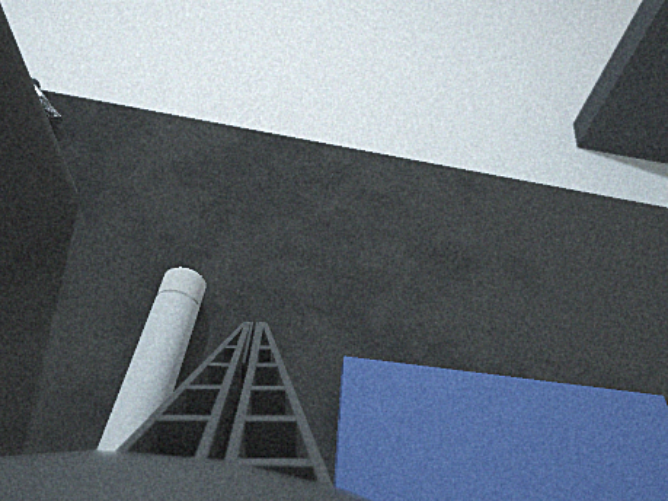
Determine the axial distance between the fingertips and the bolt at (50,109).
Approximately 94mm.
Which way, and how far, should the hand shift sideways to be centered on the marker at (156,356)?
Something like 29mm to the left.
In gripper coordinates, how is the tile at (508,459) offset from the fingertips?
74mm to the right, 28mm down and 31mm back to get there.
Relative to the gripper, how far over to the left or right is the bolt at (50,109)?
102mm to the left, more or less.
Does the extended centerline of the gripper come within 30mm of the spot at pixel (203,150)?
no
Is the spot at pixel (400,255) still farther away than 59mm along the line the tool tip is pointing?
no
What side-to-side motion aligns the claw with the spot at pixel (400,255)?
Probably 56mm to the right.
